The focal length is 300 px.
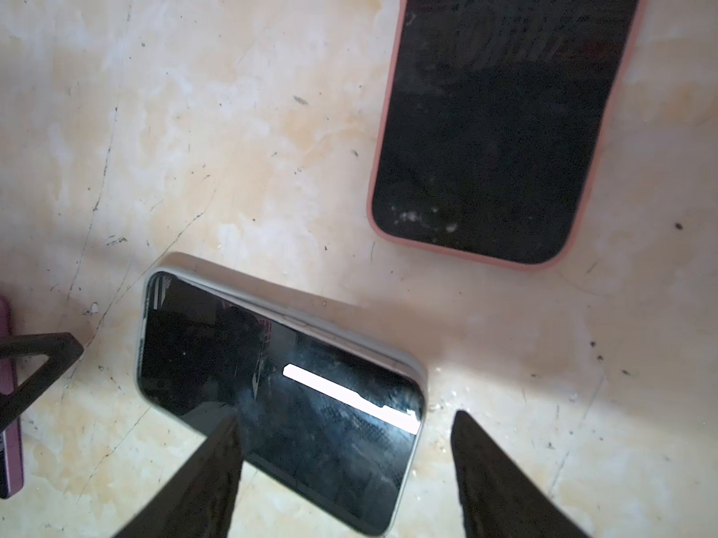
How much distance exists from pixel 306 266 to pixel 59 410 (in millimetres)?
207

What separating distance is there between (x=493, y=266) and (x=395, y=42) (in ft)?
0.286

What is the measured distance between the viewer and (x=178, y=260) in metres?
0.157

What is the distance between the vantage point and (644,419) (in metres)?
0.117

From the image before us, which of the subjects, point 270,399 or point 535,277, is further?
point 270,399

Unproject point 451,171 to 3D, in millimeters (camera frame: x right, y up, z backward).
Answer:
(33, 33, -111)

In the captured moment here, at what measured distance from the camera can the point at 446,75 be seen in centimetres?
10.7

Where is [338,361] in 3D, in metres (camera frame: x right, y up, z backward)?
(-0.009, -0.036, -0.128)

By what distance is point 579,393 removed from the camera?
0.396ft

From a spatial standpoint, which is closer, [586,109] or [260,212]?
[586,109]

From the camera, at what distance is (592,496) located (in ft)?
0.408

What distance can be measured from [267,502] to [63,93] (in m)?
0.243

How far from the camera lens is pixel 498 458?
7.8 centimetres

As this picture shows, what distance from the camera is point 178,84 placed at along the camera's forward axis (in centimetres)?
14.3

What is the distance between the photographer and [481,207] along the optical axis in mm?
111

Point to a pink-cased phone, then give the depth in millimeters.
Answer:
[489,130], 106 millimeters

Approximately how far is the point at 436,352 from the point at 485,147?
0.078 metres

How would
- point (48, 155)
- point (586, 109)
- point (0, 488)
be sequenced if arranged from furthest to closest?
point (0, 488) > point (48, 155) > point (586, 109)
